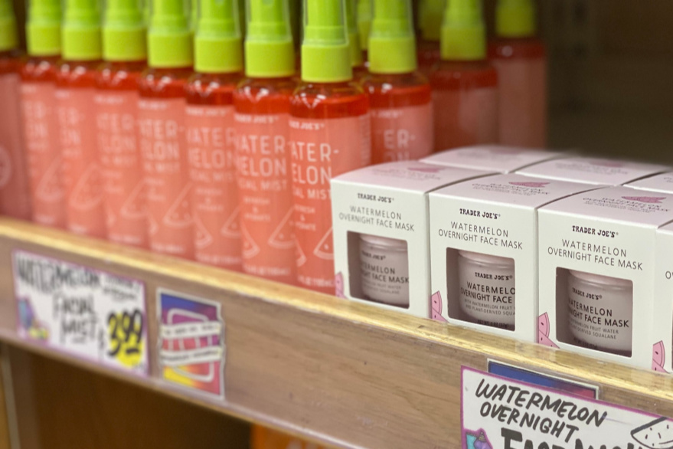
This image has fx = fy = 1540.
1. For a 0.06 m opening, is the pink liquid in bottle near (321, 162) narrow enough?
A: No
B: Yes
B
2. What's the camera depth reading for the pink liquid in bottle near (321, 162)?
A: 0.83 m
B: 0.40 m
A
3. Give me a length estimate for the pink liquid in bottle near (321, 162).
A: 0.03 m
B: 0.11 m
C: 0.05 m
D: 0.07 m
B
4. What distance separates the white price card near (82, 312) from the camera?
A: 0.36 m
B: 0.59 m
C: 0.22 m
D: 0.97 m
D
